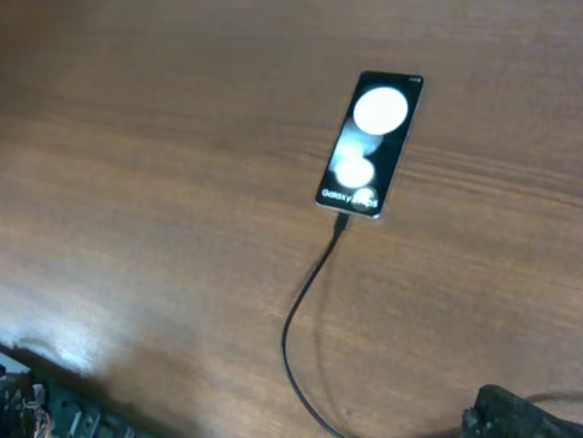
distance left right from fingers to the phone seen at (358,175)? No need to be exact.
11 cm right, roughly.
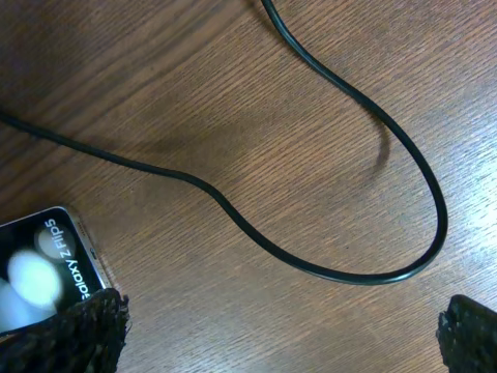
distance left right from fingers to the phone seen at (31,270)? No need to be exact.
17 cm left, roughly.
